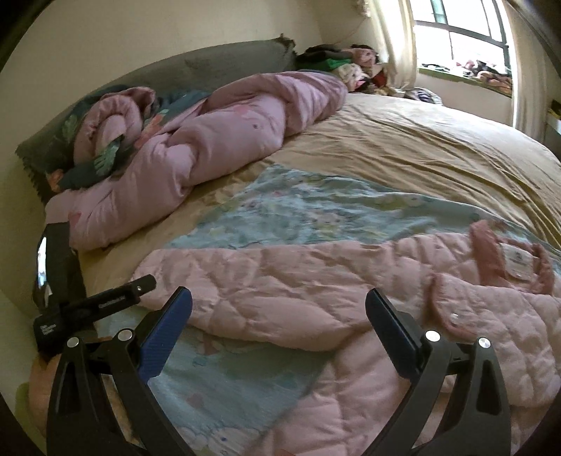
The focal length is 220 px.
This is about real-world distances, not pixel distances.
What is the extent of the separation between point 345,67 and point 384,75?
2.111ft

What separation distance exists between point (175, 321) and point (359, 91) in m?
1.929

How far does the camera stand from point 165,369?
24.6cm

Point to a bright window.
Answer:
(455, 31)

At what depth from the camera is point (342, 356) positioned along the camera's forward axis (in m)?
0.210

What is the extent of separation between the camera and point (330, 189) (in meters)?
0.497

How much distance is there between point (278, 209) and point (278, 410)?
1.315ft

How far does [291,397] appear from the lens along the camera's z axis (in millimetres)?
201

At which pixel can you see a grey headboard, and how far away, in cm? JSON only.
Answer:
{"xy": [210, 66], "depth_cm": 102.6}

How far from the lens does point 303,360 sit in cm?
23.4

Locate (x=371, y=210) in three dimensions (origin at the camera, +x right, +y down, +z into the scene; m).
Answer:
(0.188, -0.040, 0.409)

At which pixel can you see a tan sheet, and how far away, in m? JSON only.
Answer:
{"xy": [420, 147], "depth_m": 0.565}

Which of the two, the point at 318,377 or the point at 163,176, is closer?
the point at 318,377

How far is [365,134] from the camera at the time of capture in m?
0.711

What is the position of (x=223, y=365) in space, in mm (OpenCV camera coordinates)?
(-76, 185, 248)

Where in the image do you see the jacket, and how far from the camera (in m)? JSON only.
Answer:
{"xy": [315, 291], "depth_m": 0.272}

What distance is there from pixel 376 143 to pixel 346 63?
4.315 ft

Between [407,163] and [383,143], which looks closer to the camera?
[407,163]

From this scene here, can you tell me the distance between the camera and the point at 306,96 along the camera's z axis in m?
0.721

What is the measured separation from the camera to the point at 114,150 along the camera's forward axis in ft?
1.518

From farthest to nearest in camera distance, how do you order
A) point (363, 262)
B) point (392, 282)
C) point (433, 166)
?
1. point (433, 166)
2. point (363, 262)
3. point (392, 282)
